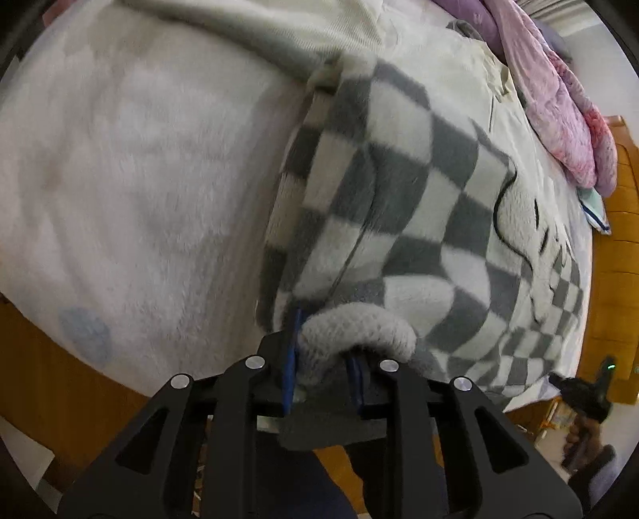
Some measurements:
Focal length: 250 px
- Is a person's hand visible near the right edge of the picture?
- Yes, a hand holding a black device is visible at the lower right.
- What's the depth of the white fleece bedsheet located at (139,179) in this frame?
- 146 millimeters
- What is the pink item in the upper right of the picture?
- It is a piece of soft pink fabric with a mottled pattern.
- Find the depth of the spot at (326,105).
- 153 millimeters
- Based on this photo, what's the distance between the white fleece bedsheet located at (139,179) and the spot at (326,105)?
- 152 millimeters
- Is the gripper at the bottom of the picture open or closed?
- Partly open, around grey fabric
